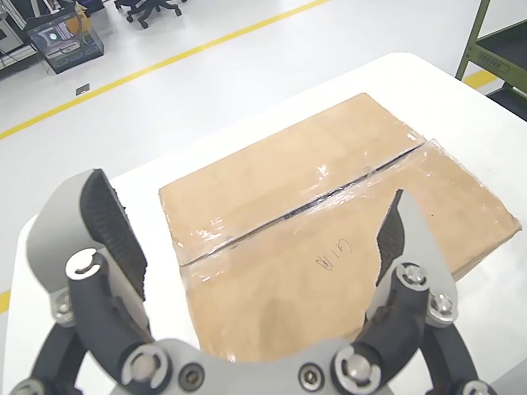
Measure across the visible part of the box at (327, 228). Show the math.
True size ≈ 30.5 cm
Edge pixels: (187, 294), (461, 166)
Size in pixels = √((461 − 187)² + (294 − 166)²) = 302 px
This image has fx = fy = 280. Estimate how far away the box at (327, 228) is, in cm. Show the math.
Depth = focal length × true size / size in pixels = 280 × 30.5 / 302 = 28.3 cm
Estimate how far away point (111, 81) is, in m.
2.187
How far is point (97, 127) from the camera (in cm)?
183.7
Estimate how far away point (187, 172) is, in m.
0.580
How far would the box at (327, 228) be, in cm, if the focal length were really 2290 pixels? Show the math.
Depth = focal length × true size / size in pixels = 2290 × 30.5 / 302 = 231.3 cm
